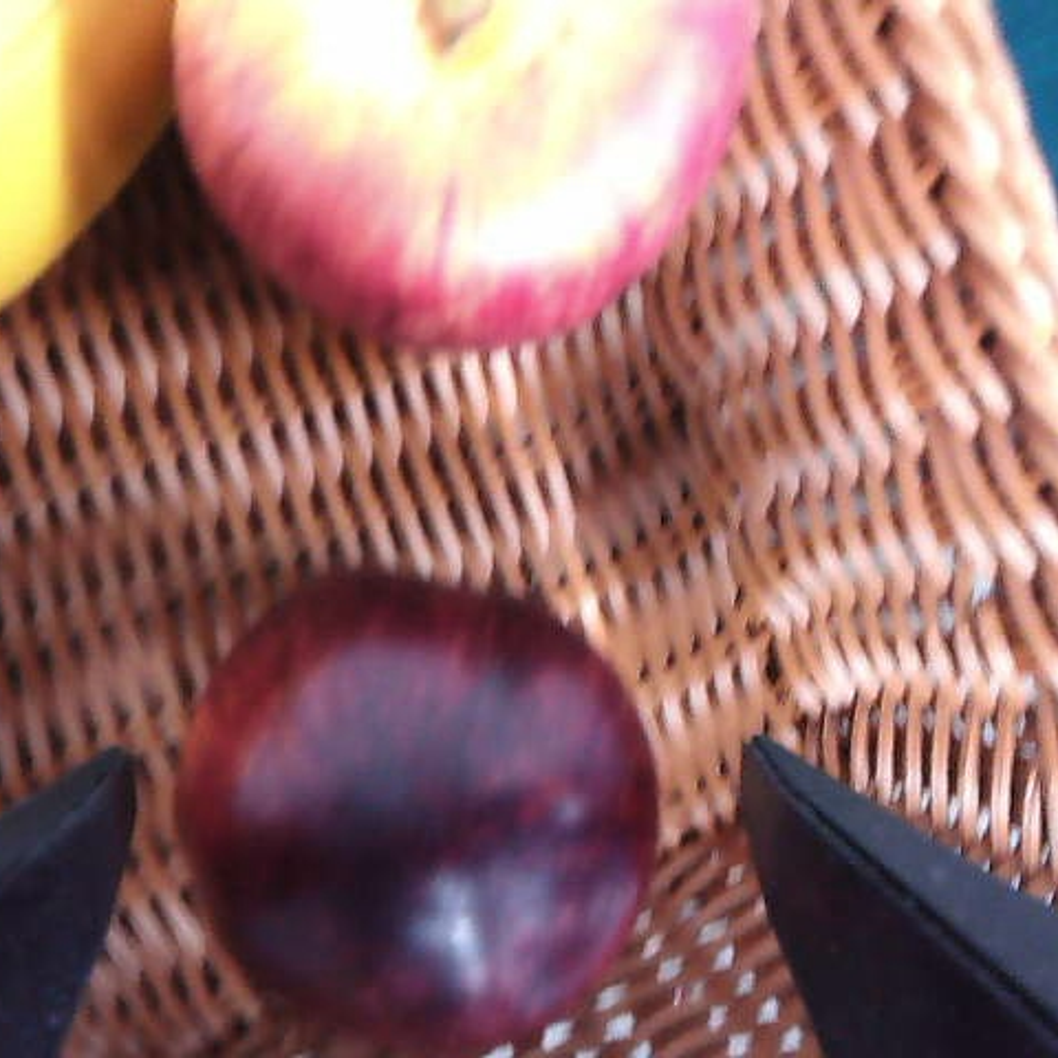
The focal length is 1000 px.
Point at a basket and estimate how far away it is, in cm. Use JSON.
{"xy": [867, 508], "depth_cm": 14.9}
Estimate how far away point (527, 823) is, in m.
0.11
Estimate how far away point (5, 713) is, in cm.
16.1
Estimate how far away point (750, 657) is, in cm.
17.5
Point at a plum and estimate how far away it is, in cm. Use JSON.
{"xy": [422, 812], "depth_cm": 10.5}
